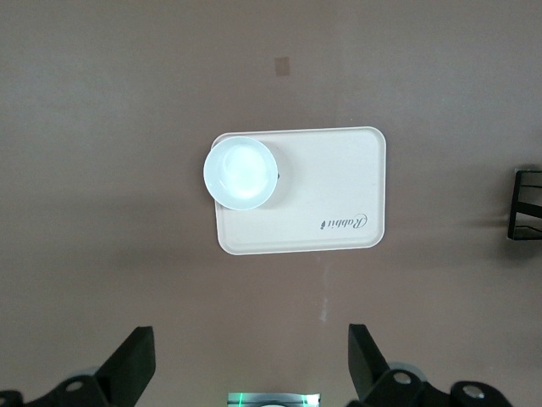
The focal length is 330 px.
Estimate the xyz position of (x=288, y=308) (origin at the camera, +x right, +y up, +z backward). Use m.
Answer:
(0.028, -0.194, -0.631)

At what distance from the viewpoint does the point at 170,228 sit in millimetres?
595

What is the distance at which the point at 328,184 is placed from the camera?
1.930ft

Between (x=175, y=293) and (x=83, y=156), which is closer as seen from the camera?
(x=83, y=156)

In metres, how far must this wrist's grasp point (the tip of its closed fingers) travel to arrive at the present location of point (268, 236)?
0.440

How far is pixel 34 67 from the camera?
537 mm

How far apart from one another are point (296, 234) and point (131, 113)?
356mm

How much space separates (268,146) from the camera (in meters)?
0.573

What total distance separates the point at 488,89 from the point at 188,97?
0.517 metres

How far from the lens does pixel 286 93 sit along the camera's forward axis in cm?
55.7

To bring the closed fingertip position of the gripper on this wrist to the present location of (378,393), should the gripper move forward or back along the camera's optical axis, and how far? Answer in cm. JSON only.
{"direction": "back", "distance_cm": 6.7}

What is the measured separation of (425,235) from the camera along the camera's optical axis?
613 millimetres

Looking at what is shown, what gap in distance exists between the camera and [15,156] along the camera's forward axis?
22.16 inches

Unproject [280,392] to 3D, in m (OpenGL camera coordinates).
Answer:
(0.014, -0.377, -0.665)

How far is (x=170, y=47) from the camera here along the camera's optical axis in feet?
1.762

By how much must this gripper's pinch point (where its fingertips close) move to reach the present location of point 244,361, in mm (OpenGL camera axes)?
(-48, -245, -485)

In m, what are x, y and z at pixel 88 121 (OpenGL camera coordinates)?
(-0.316, 0.146, -0.556)

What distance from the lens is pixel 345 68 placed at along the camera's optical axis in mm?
552

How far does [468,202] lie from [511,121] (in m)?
0.157

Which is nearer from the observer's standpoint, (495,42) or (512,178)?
(495,42)

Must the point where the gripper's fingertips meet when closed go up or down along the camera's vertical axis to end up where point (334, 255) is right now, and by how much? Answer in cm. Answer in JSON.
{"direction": "down", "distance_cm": 2.8}

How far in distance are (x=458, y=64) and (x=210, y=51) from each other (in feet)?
1.382

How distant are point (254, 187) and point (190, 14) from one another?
0.299m

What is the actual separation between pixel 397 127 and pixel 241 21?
0.318 metres

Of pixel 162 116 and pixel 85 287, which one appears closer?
pixel 162 116
